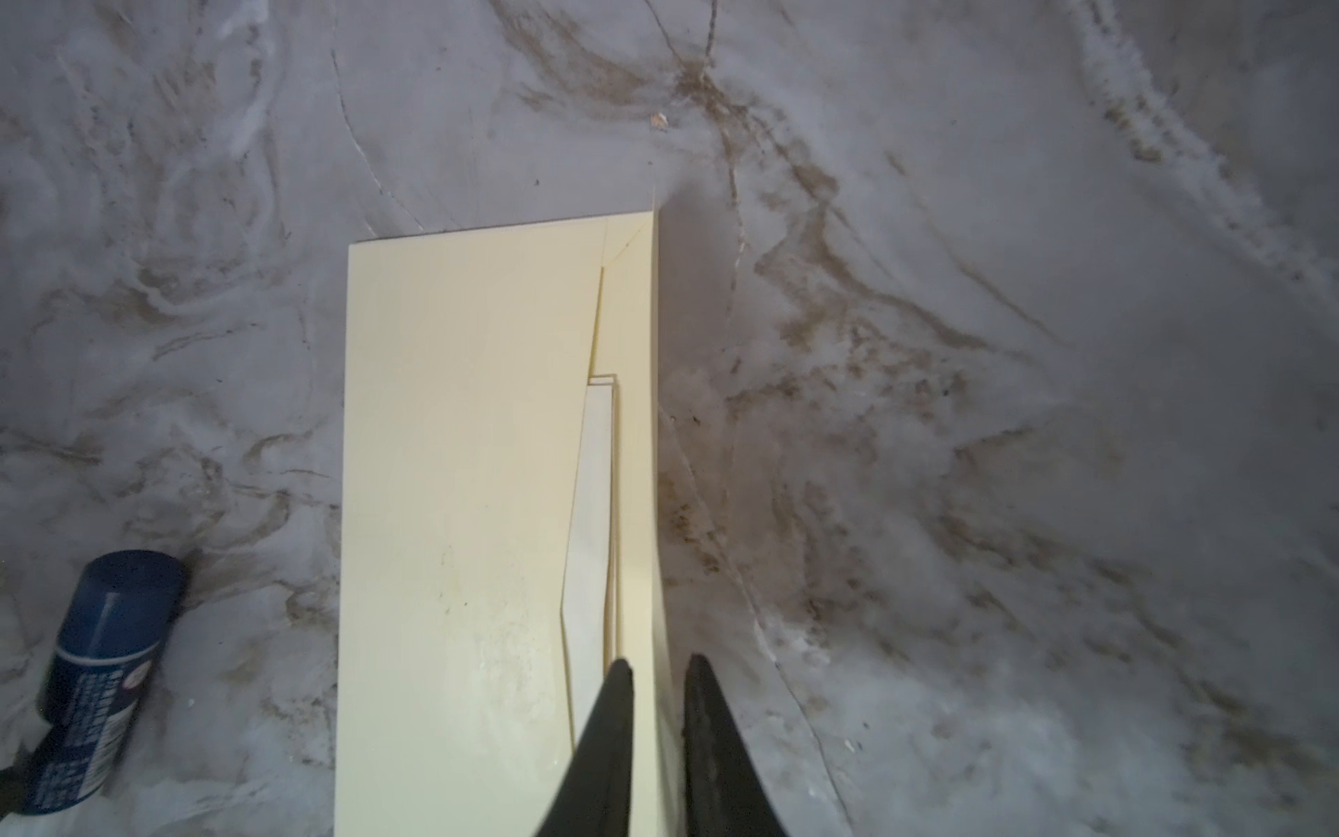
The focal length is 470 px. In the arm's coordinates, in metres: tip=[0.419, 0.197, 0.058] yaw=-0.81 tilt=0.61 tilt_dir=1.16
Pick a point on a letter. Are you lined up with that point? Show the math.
Letter: pixel (590, 508)
Spot straight below the gripper: (689, 619)
Offset right in the picture ≈ -0.028 m
Offset up in the picture ≈ 0.028 m
Picture right, in the arm's axes = (cos(yaw), sin(yaw)) = (cos(-0.81), sin(-0.81)) = (0.689, -0.724)
Picture up, in the arm's axes = (-sin(yaw), cos(yaw)) = (0.724, 0.689)
Move = offset right × picture right + offset up × picture up = -0.028 × (0.689, -0.724) + 0.028 × (0.724, 0.689) = (0.001, 0.040) m
Target = tip + move = (0.419, 0.197) + (0.001, 0.040) = (0.420, 0.237) m
Distance to move = √(0.001² + 0.040²) = 0.040 m
Lined up (within 0.02 m)? 0.040 ≥ 0.02, so no
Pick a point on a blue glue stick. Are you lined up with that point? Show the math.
Blue glue stick: pixel (100, 653)
Spot straight below the gripper: (689, 619)
Offset right in the picture ≈ -0.196 m
Offset up in the picture ≈ -0.019 m
Picture right, in the arm's axes = (cos(yaw), sin(yaw)) = (cos(-0.81), sin(-0.81)) = (0.689, -0.724)
Picture up, in the arm's axes = (-sin(yaw), cos(yaw)) = (0.724, 0.689)
Move = offset right × picture right + offset up × picture up = -0.196 × (0.689, -0.724) + (-0.019) × (0.724, 0.689) = (-0.149, 0.129) m
Target = tip + move = (0.419, 0.197) + (-0.149, 0.129) = (0.270, 0.326) m
Distance to move = √((-0.149)² + 0.129²) = 0.197 m
Lined up (within 0.02 m)? 0.197 ≥ 0.02, so no
